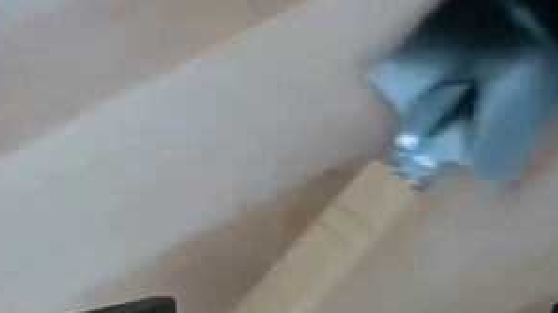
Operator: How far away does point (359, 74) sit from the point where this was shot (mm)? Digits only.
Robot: 175
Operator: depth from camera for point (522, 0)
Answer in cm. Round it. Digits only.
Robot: 17
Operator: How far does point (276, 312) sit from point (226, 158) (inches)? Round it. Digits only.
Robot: 2
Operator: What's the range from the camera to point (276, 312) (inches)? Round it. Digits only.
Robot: 7
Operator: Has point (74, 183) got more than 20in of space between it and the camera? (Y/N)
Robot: N
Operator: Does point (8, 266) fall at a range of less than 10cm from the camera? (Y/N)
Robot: N
